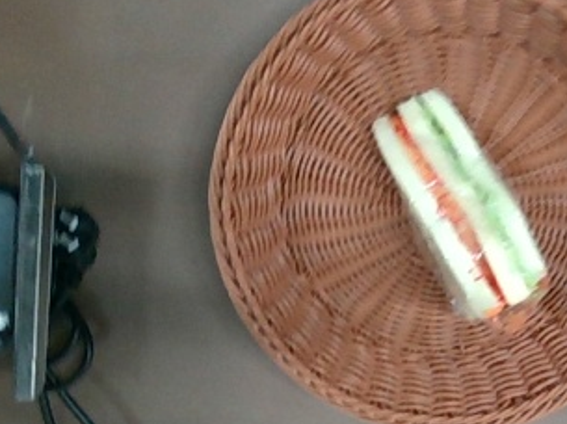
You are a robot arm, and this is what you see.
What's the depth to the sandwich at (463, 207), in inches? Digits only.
15.7

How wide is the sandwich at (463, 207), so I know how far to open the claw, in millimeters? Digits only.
51

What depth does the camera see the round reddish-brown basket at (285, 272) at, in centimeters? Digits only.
48.8

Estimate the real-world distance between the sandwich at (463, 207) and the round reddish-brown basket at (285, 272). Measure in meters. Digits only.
0.146

